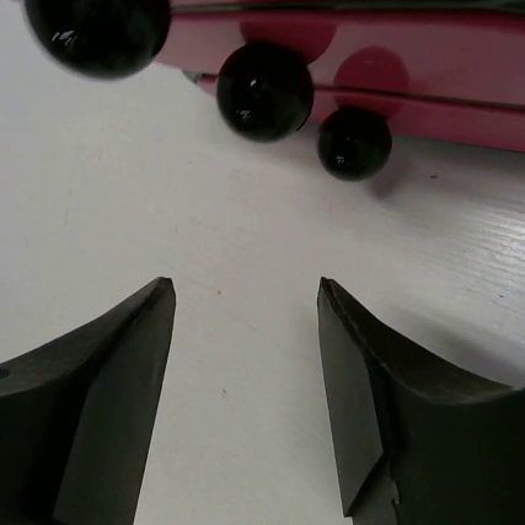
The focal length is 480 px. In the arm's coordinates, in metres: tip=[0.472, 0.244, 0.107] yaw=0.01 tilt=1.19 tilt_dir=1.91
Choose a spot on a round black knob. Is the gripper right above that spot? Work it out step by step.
Round black knob: pixel (97, 1)
Going straight down, the gripper lands at: (375, 303)
Error right in the picture ≈ 0.020 m (measured parallel to the ground, though from here the point appears left of the landing spot)
Error up in the picture ≈ 0.051 m
Picture right, in the arm's axes = (cos(yaw), sin(yaw)) = (cos(0.01), sin(0.01)) = (1.000, 0.010)
Picture up, in the arm's axes = (-sin(yaw), cos(yaw)) = (-0.010, 1.000)
Move = error right * picture right + error up * picture up = 0.020 * (1.000, 0.010) + 0.051 * (-0.010, 1.000) = (0.019, 0.051) m
Target = tip + move = (0.472, 0.244) + (0.019, 0.051) = (0.491, 0.295) m
Length of the move = sqrt(0.019^2 + 0.051^2) = 0.054 m
Lined up (within 0.02 m)? 0.054 >= 0.02, so no
